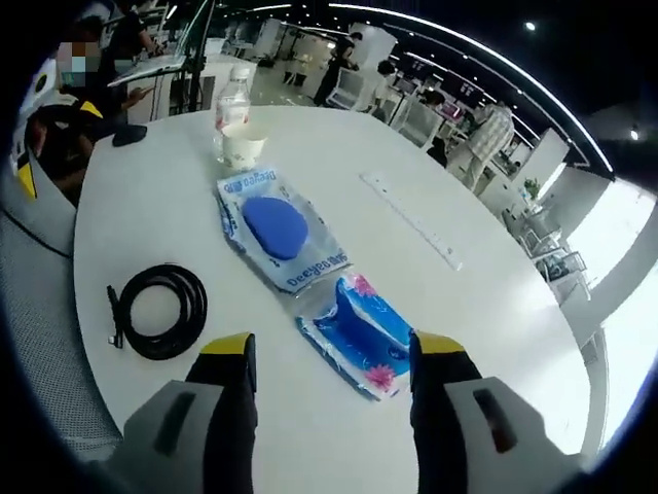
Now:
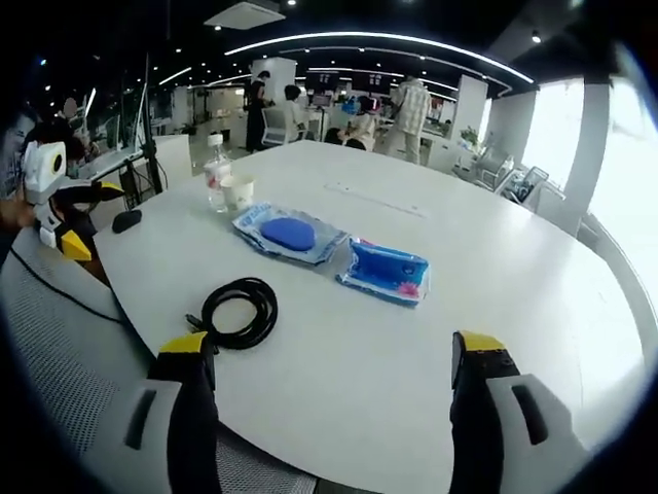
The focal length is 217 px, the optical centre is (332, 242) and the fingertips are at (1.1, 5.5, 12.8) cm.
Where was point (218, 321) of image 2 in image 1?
[137, 312]
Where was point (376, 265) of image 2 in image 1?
[356, 330]
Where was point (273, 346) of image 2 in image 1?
[176, 370]
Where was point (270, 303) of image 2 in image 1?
[196, 317]
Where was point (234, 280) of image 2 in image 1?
[167, 264]
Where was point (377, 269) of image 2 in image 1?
[355, 334]
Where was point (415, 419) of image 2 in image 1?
out of view
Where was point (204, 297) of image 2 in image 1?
[135, 272]
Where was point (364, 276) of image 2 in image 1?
[334, 334]
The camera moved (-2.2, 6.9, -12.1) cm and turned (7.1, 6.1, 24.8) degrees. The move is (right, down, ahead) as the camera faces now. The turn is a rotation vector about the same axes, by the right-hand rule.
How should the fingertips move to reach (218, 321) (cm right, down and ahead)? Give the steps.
In image 1: (137, 312)
Lens distortion: too large to triangulate
Depth ≈ 24.1 cm
Right of the camera ≈ -14.7 cm
Down from the camera ≈ 10.2 cm
From the fingertips = (right, down, depth) - fingertips = (-14.7, 10.2, 24.1) - (1.1, 5.5, 12.8) = (-15.8, 4.7, 11.3) cm
Between the fingers? no
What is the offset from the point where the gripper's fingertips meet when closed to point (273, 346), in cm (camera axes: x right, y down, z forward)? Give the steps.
In image 1: (176, 370)
Lens distortion: too large to triangulate
Depth ≈ 22.8 cm
Right of the camera ≈ -6.9 cm
Down from the camera ≈ 12.2 cm
From the fingertips = (right, down, depth) - fingertips = (-6.9, 12.2, 22.8) - (1.1, 5.5, 12.8) = (-8.0, 6.7, 10.0) cm
Between the fingers? no
